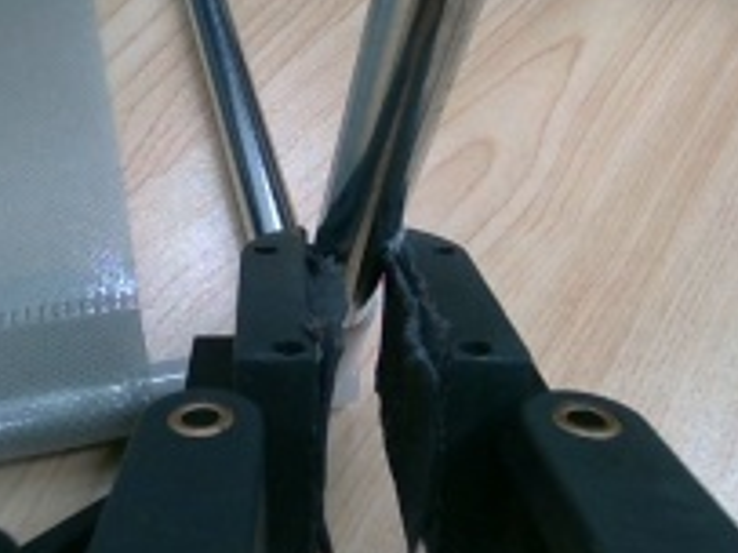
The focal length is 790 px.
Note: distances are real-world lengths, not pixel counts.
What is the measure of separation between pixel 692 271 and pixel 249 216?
0.291 ft

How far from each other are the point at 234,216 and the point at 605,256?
7.4cm

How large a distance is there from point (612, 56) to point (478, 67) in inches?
1.43

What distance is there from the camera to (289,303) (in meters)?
0.086

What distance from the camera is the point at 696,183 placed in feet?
0.591

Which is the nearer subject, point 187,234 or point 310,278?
point 310,278

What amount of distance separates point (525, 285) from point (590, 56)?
0.250 feet

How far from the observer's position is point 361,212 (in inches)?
3.55

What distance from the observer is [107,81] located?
16.5 centimetres

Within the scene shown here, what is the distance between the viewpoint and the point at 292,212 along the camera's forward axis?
0.490 feet

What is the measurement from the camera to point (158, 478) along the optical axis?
6.2 centimetres

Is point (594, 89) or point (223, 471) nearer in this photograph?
point (223, 471)

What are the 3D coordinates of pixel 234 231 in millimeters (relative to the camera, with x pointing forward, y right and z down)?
(148, -26, -9)

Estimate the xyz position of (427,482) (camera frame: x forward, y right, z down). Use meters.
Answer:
(0.082, 0.006, 0.021)

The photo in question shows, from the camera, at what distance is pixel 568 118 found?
0.185 meters

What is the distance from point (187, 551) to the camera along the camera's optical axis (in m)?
0.055

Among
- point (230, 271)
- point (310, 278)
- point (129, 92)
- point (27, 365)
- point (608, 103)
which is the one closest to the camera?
point (310, 278)

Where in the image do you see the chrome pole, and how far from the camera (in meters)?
[416, 16], 0.071 meters
